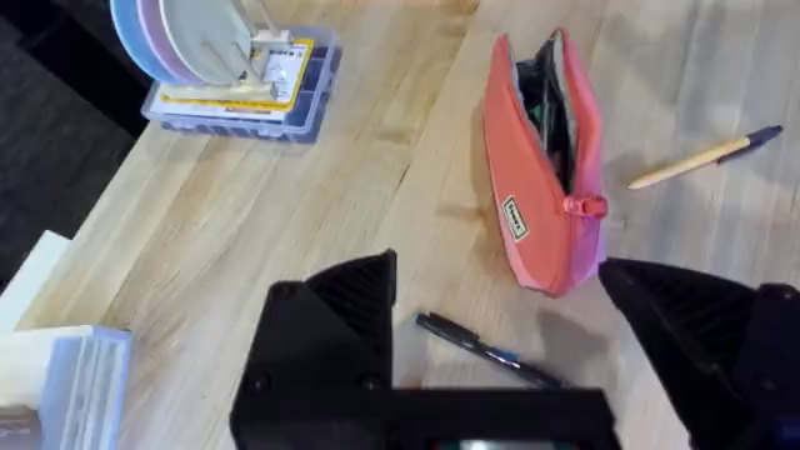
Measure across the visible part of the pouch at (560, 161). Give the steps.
Physical size ~ 9.2 cm
Edges: (491, 169), (600, 158)
Size in the image = sqrt((600 - 491)**2 + (169 - 158)**2) = 110 px
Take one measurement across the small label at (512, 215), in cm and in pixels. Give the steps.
Physical size ~ 3.7 cm
Edges: (506, 200), (523, 238)
Size in the image = sqrt((523 - 506)**2 + (238 - 200)**2) = 42 px
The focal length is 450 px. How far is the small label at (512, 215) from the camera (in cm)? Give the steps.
Depth = focal length * physical size / size in the image = 450 * 3.7 / 42 = 39.6 cm
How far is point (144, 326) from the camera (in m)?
0.442
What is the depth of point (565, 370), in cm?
37.4
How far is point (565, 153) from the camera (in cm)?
38.6
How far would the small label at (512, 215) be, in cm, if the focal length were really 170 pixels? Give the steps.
Depth = focal length * physical size / size in the image = 170 * 3.7 / 42 = 15.0 cm
